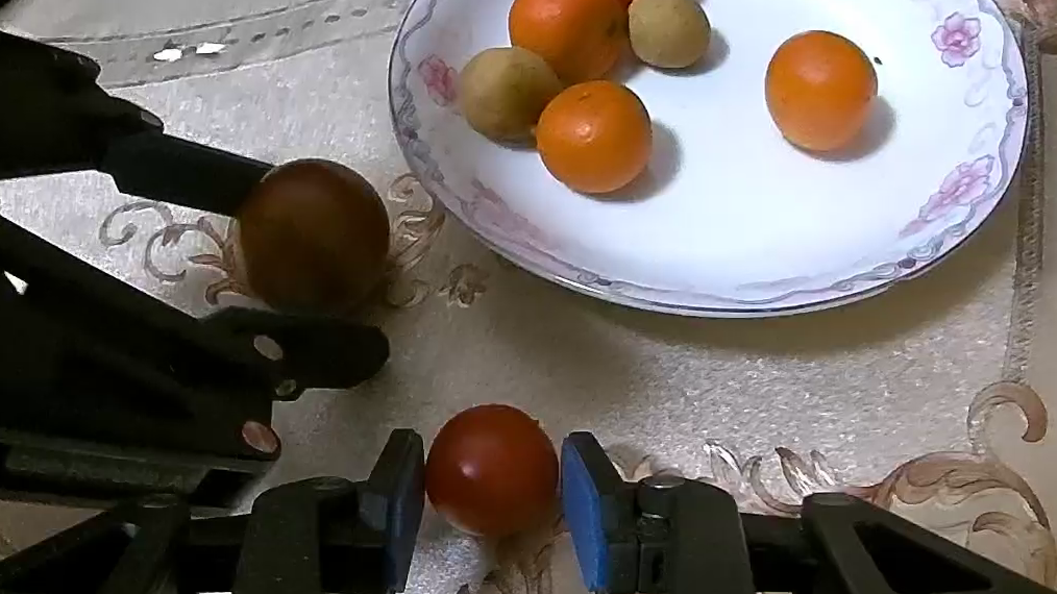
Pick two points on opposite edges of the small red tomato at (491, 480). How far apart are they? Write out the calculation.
Physical size ≈ 2.5 cm
Endpoints: (489, 539), (495, 403)
Size in the image = √((495 - 489)² + (539 - 403)²) = 136 px
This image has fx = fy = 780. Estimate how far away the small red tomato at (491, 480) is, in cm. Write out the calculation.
Distance = focal length · physical size / size in the image = 780 · 2.5 / 136 = 14.3 cm
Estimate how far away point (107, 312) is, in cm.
12.0
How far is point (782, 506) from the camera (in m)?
0.156
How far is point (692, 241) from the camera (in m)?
0.190
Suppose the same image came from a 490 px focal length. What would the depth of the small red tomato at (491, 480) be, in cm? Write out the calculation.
Distance = focal length · physical size / size in the image = 490 · 2.5 / 136 = 9.0 cm
